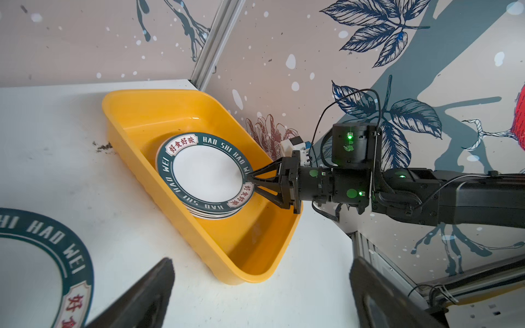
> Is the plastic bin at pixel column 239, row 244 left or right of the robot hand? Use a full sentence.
With respect to the fingers, the plastic bin at pixel column 239, row 244 is located on the left.
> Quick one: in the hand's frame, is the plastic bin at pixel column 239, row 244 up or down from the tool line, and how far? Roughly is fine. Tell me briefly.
You'd move 19 centimetres down.
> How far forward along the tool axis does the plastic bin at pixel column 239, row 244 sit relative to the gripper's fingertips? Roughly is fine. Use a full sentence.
To be level with the plastic bin at pixel column 239, row 244, the gripper must still advance 17 centimetres.
